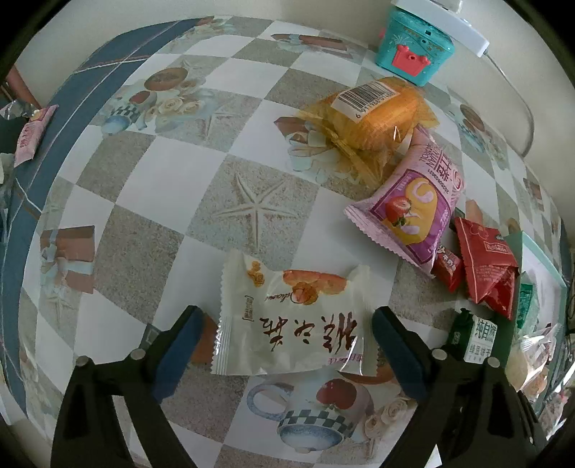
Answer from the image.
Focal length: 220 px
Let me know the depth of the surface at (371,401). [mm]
112 millimetres

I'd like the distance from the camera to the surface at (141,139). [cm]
13.3 centimetres

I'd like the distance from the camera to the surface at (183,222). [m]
0.125 metres

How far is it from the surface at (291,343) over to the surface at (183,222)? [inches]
3.7 inches

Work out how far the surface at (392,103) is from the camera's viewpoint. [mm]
114 millimetres

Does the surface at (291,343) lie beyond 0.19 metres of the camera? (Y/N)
N

